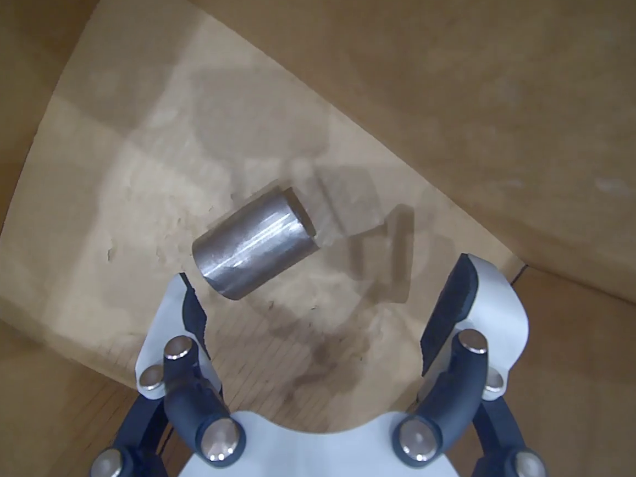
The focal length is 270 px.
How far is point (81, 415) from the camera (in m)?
0.14
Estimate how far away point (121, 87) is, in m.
0.13
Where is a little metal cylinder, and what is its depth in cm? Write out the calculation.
Position in the image: (254, 243)
Edges: (234, 212), (275, 276)
Apparent span = sqrt((275 - 234)^2 + (276 - 212)^2) = 76 px
Physical span ≈ 3.6 cm
Depth = focal length * physical span / apparent span = 270 * 3.6 / 76 = 12.8 cm
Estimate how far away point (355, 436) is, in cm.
6.1
